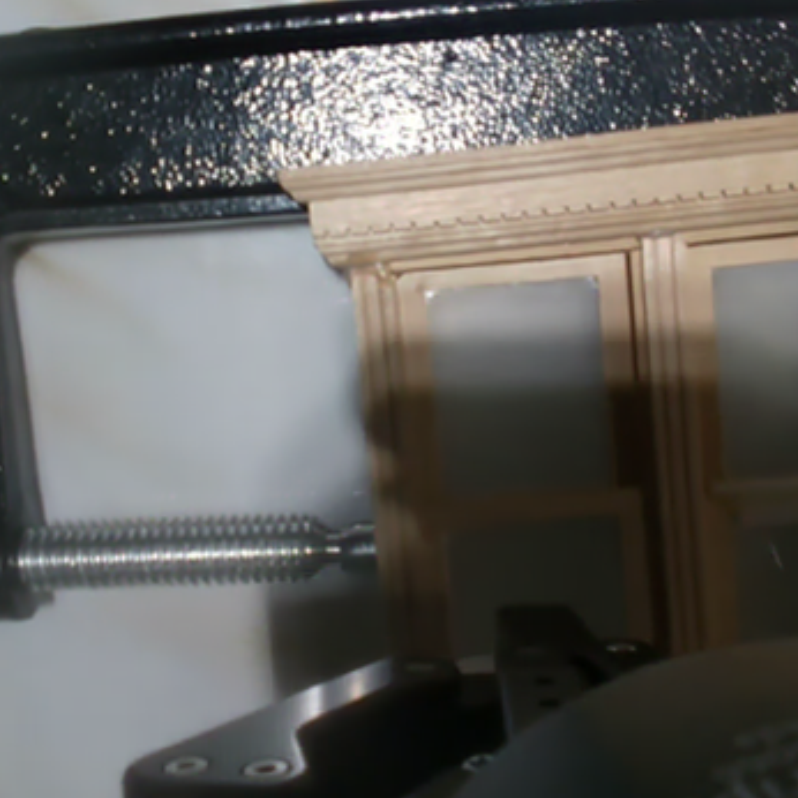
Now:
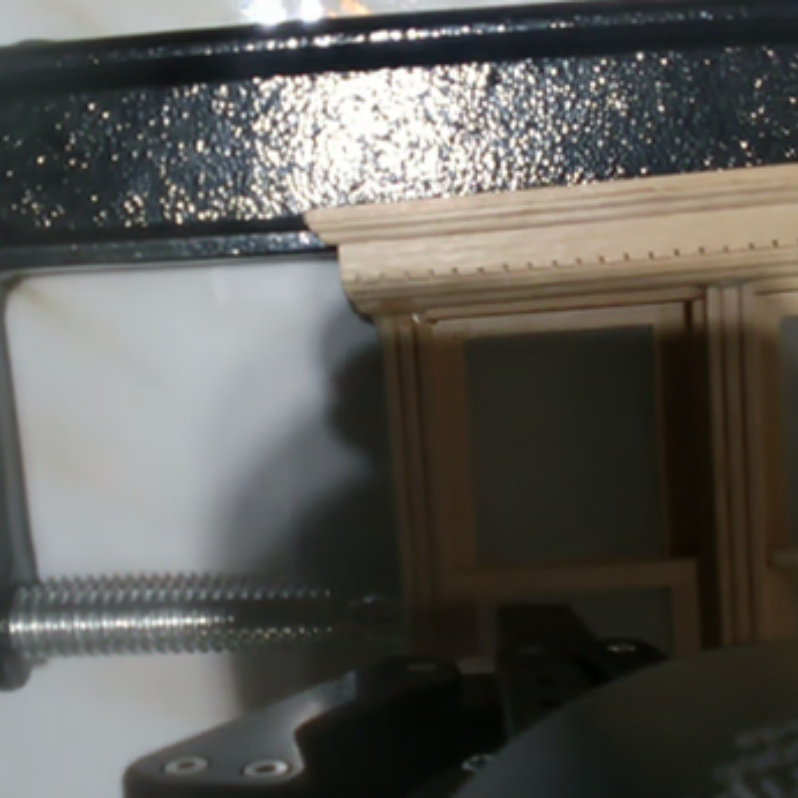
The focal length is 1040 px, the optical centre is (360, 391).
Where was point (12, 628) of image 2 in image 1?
[21, 562]
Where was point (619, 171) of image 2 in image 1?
[563, 138]
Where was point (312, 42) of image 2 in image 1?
[285, 25]
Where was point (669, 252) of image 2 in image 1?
[606, 204]
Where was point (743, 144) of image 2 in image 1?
[676, 111]
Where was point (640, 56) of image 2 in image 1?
[580, 33]
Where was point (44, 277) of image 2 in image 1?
[49, 244]
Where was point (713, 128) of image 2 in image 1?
[648, 97]
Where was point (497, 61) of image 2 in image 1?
[451, 39]
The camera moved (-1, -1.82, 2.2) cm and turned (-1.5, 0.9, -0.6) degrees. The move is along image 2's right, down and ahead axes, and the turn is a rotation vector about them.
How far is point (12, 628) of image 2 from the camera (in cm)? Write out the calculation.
Same point in image 1: (21, 562)
Lens distortion: small
With the camera's turn undone = (21, 562) rotated by (1.5, -0.9, 0.6) degrees = (3, 531)
Shift in y = 531 - 628 = -97 px
Pixels from centre = 531 - 391 = 140 px
Depth = (focal length * move down - pixels from centre * move ahead) / shift = (1040 * (-1.82) - 140 * 2.2) / (-97) = (-1892.8 - 308) / (-97) = -2200.8 / (-97) = 22.7 cm
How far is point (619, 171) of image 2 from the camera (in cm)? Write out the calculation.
Same point in image 1: (563, 138)
Lens distortion: small
With the camera's turn undone = (563, 138) rotated by (1.5, -0.9, 0.6) degrees = (550, 112)
Shift in x = 550 - 619 = -69 px
Pixels from centre = 550 - 360 = 190 px
Depth = (focal length * move right - pixels from centre * move ahead) / shift = (1040 * (-1) - 190 * 2.2) / (-69) = (-1040 - 418) / (-69) = -1458 / (-69) = 21.1 cm
